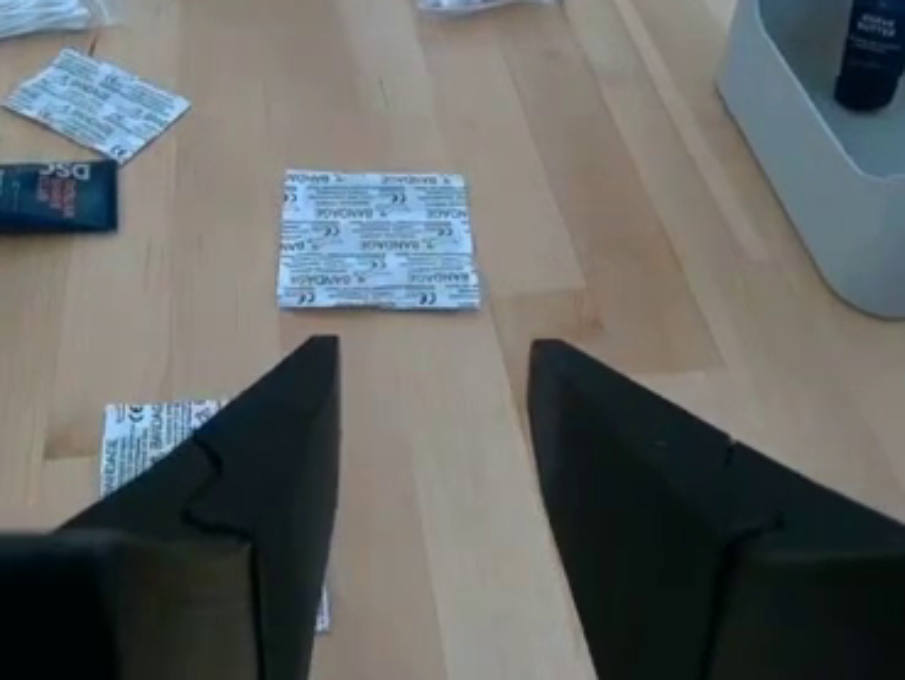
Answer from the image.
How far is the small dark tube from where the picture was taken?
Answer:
Somewhere near 39.3 centimetres.
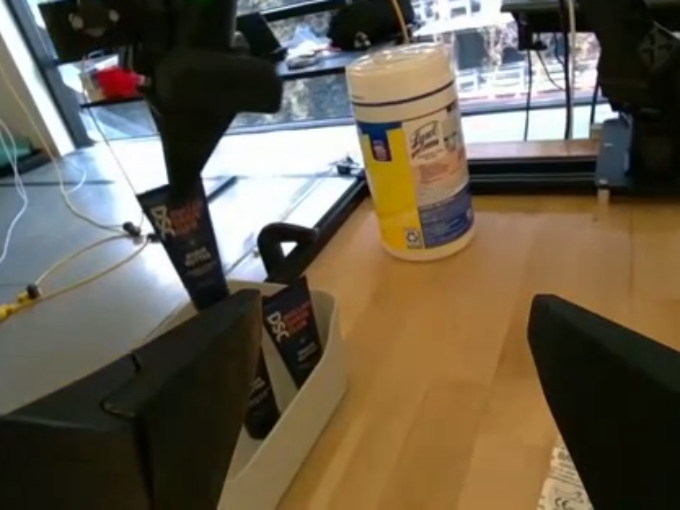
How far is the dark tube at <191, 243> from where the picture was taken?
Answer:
Somewhere near 37.8 centimetres.
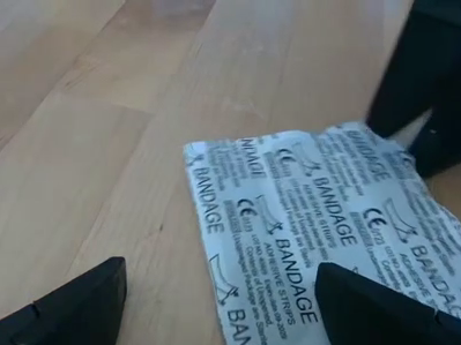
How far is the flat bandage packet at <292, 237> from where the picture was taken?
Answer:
Somewhere near 10.2 centimetres.
